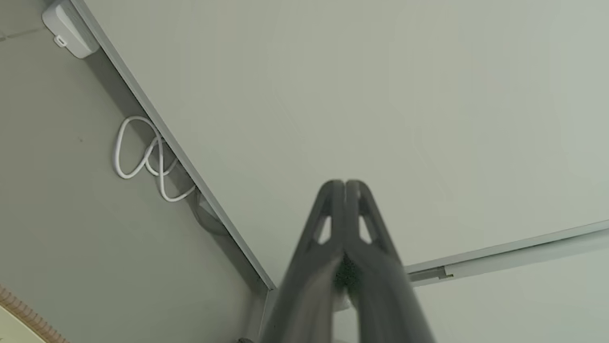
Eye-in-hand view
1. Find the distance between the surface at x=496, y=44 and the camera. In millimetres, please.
617 mm.
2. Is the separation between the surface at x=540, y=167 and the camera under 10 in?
No.
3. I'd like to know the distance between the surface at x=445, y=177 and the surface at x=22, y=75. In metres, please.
Just about 0.743 m.
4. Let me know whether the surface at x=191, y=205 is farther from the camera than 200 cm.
No.
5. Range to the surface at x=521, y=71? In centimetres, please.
The surface at x=521, y=71 sits about 63.2 cm away.
